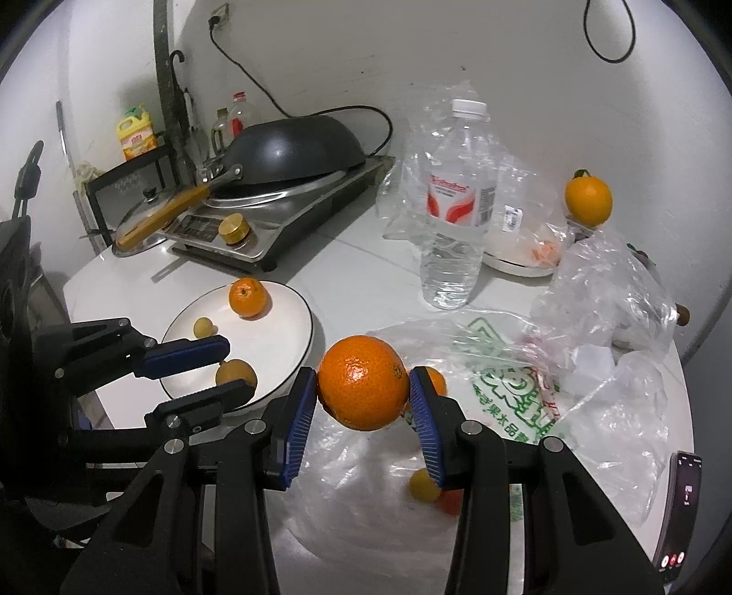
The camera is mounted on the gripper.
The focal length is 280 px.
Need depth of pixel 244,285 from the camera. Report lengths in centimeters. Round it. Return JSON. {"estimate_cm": 29}
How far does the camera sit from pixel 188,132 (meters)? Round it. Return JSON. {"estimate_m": 0.77}
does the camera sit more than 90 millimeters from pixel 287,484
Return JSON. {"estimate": false}
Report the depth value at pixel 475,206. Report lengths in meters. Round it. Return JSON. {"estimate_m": 0.23}
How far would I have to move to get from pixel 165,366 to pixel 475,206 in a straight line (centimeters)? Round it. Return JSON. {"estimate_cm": 27}
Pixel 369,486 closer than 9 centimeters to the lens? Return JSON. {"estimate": false}
